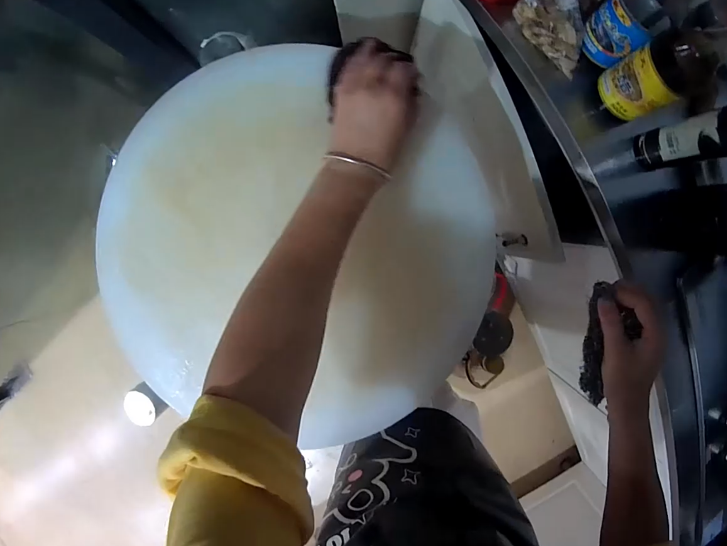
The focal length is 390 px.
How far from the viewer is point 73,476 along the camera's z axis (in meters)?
1.226

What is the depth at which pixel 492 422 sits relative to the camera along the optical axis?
1185mm

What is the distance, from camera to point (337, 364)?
378mm

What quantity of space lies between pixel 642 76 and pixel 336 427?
18.98 inches

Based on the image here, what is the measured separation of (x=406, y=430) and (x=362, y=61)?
0.591 metres

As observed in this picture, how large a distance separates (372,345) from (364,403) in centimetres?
6.3

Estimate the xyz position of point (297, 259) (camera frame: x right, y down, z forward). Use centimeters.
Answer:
(-4.5, -1.0, 26.2)

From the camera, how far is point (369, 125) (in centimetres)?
28.2

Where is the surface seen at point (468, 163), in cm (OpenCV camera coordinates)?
(10.3, -10.9, 36.2)

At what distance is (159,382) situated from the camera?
1.235 ft

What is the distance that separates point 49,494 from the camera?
126.7 centimetres

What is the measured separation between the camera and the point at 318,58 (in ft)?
1.120

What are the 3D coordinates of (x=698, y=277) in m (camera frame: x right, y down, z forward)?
(0.443, -0.009, 0.368)

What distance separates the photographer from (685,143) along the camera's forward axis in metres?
0.278

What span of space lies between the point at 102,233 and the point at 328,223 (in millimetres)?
269

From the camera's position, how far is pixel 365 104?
0.280m
